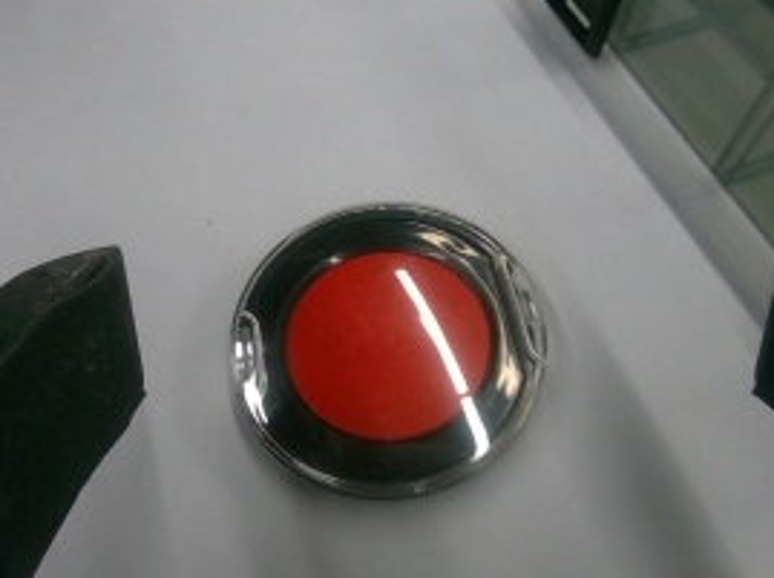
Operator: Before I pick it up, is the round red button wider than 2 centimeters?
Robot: yes
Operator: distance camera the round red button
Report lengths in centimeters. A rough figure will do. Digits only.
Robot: 12
